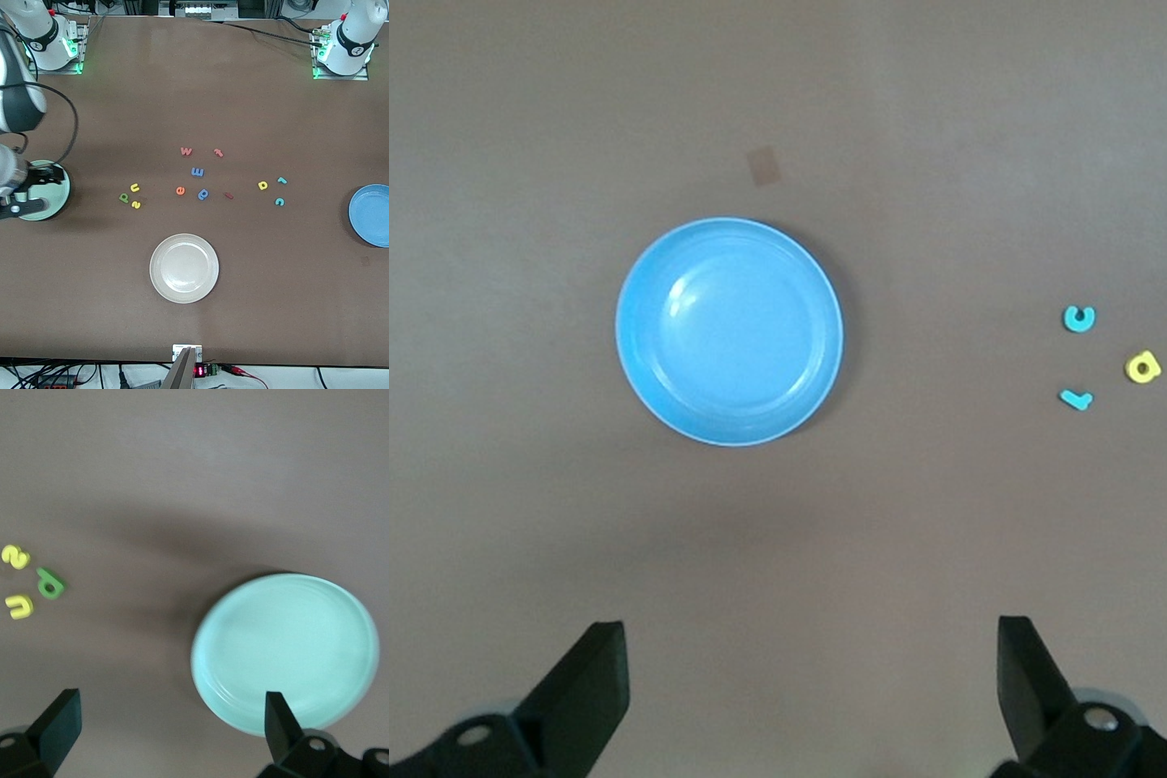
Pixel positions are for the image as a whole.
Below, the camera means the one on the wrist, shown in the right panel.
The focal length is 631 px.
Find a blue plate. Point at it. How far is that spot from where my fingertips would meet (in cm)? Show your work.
Where the fingertips would meet: at (816, 633), depth ~ 16.4 cm
Blue plate: at (730, 331), depth ~ 56.1 cm
Forward = object depth - fingertip depth = 56.1 - 16.4 = 39.7 cm
Right of the fingertips ~ -10.2 cm
Down from the fingertips ~ -12.0 cm
Distance = sqrt(forward**2 + right**2 + down**2) = sqrt(39.7**2 + (-10.2)**2 + (-12.0)**2) = 42.7 cm
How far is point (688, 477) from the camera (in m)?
0.595
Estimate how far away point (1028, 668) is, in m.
0.124
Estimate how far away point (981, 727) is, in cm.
63.1
